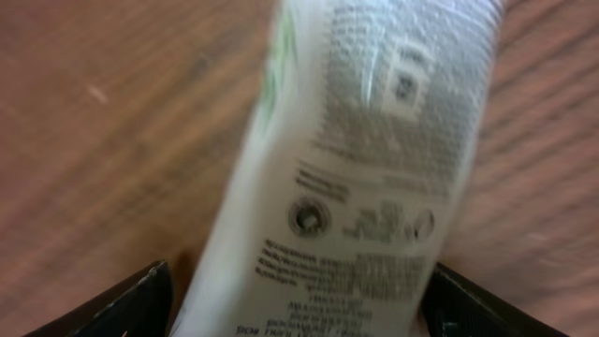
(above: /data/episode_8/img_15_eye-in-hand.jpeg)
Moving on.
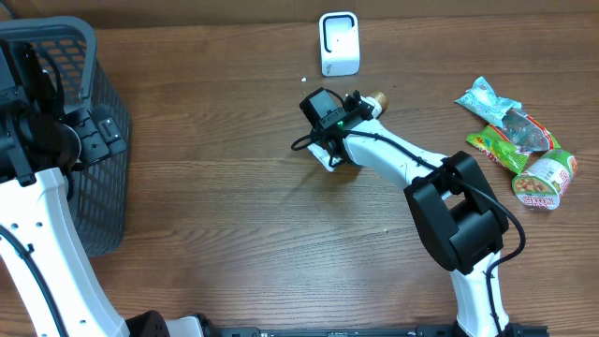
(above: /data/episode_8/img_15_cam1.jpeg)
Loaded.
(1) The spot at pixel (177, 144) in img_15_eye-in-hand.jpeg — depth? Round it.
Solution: 11 cm.
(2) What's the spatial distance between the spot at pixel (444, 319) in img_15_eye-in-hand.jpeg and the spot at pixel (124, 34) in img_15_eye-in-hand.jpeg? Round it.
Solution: 14 cm.
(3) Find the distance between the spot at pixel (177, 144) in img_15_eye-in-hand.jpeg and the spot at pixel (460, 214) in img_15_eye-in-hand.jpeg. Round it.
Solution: 10 cm.
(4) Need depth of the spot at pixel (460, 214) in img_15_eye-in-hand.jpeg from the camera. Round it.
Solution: 10 cm.
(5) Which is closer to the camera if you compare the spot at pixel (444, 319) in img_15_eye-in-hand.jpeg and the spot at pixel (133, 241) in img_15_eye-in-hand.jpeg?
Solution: The spot at pixel (444, 319) in img_15_eye-in-hand.jpeg.
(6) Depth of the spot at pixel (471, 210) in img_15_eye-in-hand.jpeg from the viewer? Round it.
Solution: 10 cm.
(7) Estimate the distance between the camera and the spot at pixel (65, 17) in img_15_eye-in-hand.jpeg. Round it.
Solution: 12 cm.
